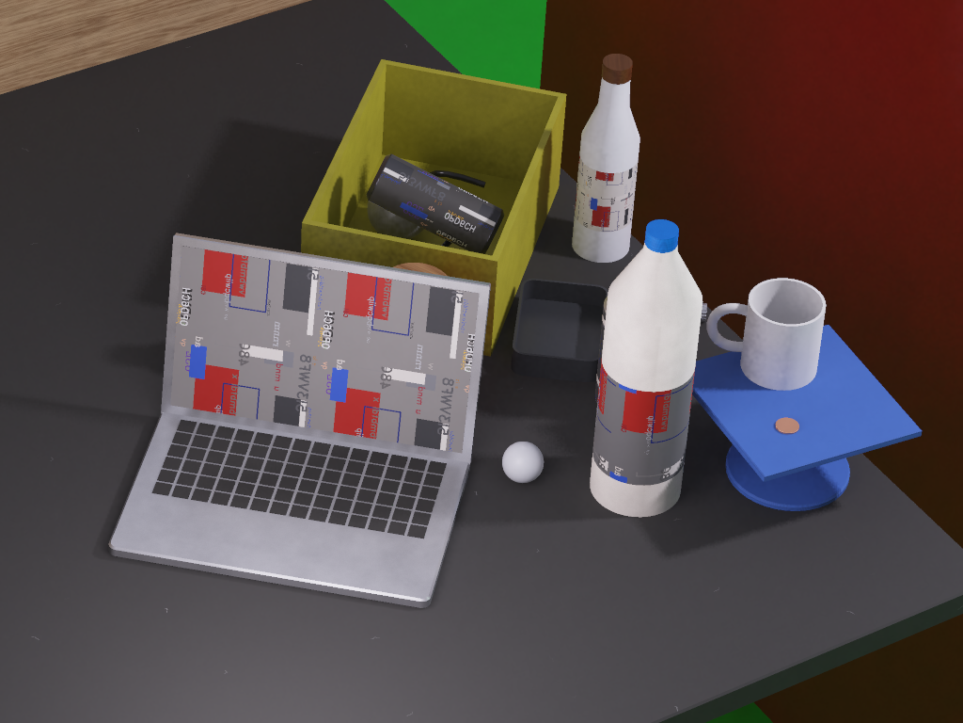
Can you tell how far the ball at 523,462 is from the camera, in centimeters? No need to be exact. Spell it out.
Three hundred sixty-five centimetres
Estimate how far from the lens point 202,426 is. I need it in centimeters. No need to be exact. Spell it out.
Three hundred sixty-nine centimetres
How far is it from the coin at 787,425 over to the ball at 523,462, in centimeters? No need to be exact. Spell it out.
Twenty-five centimetres
How far is point 650,306 to the can at 434,204, in centimeters? No need to be exact. Spell it out.
Forty centimetres
the depth at the can at 434,204, in centimeters? No need to be exact. Spell it out.
Three hundred eighty-three centimetres
distance point 360,194 and the bottle at 607,168
I need it in centimeters. No need to be exact. Spell it out.
Twenty-nine centimetres
Checking: how far is point 371,245 from my camera right now, in centimeters? No need to be exact. Spell it out.
Three hundred seventy-seven centimetres
How far is point 854,406 located from point 202,426, in centimeters? No need to be exact. Spell it out.
Sixty-three centimetres
